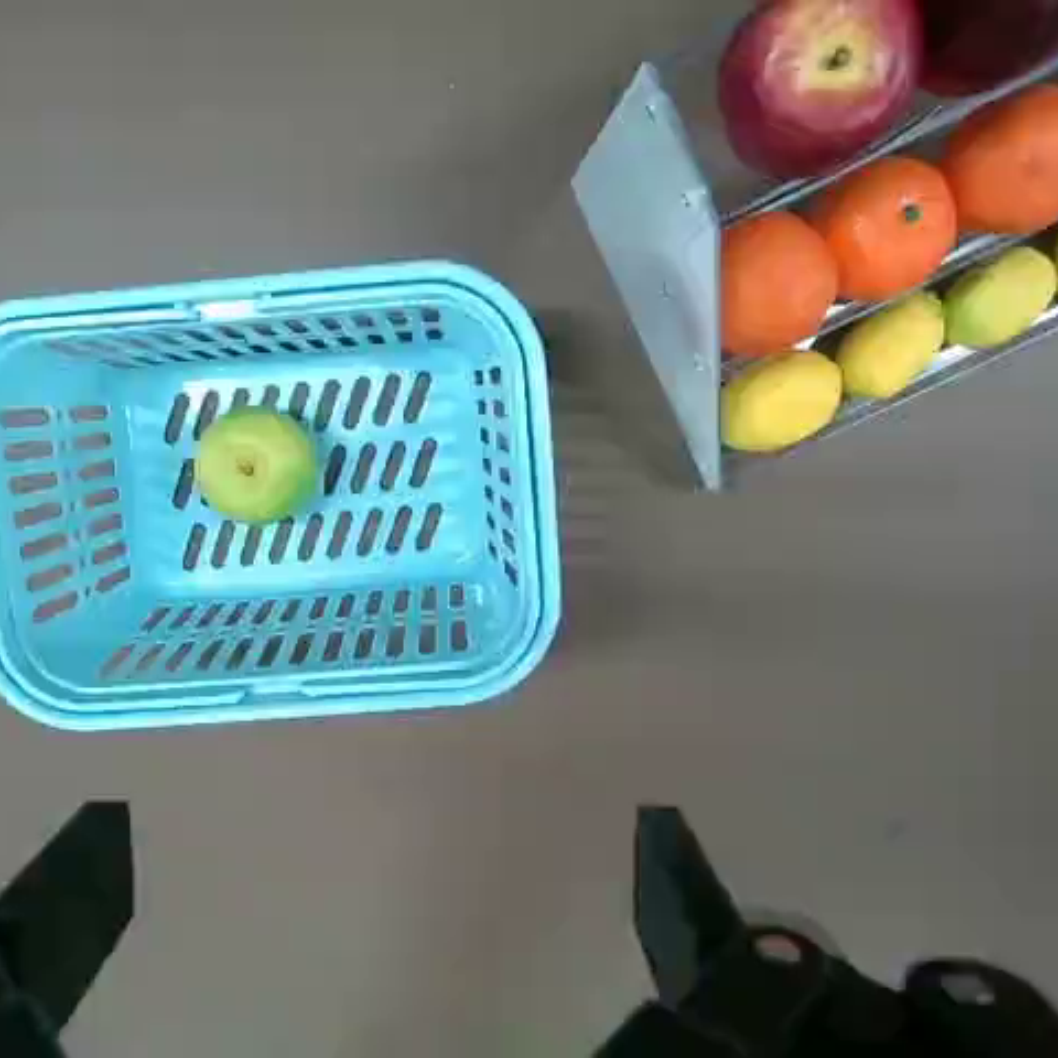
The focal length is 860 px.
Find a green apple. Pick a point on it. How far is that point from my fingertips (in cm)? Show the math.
Where the fingertips would meet: at (388, 818), depth ~ 15.6 cm
Green apple: at (258, 466), depth ~ 55.4 cm
Ahead = object depth - fingertip depth = 55.4 - 15.6 = 39.8 cm
Right of the fingertips ~ -10.5 cm
Down from the fingertips ~ -9.9 cm
Total distance = sqrt(ahead**2 + right**2 + down**2) = sqrt(39.8**2 + (-10.5)**2 + (-9.9)**2) = 42.3 cm
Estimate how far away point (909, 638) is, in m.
0.639
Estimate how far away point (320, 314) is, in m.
0.449
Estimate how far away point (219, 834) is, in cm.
67.4
